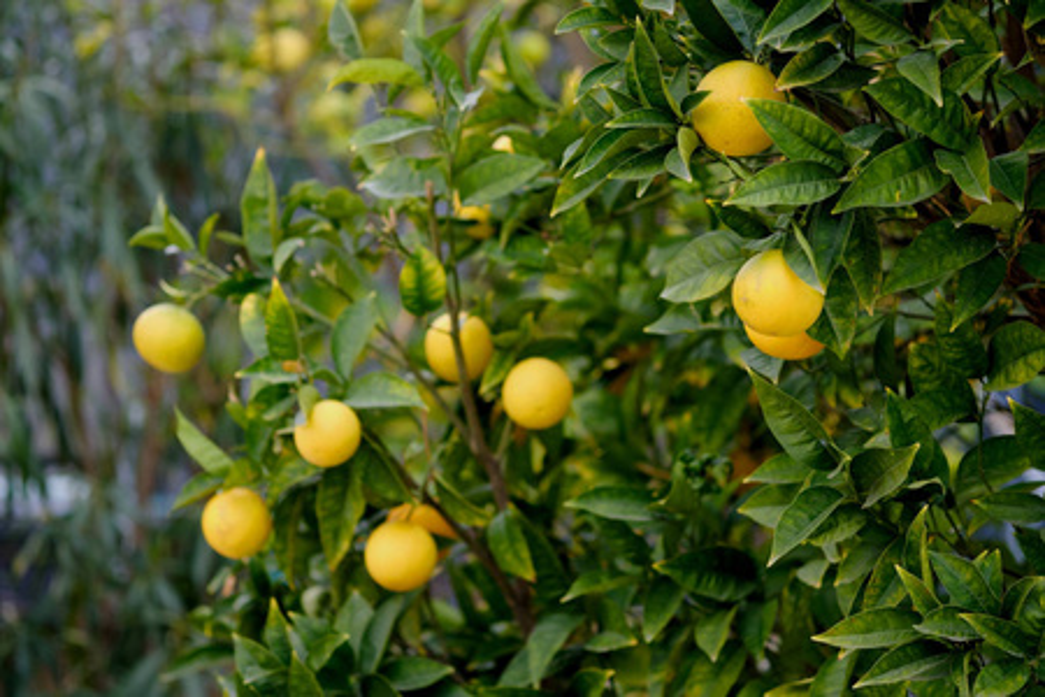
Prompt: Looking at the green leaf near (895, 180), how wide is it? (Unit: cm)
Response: 4.0 cm

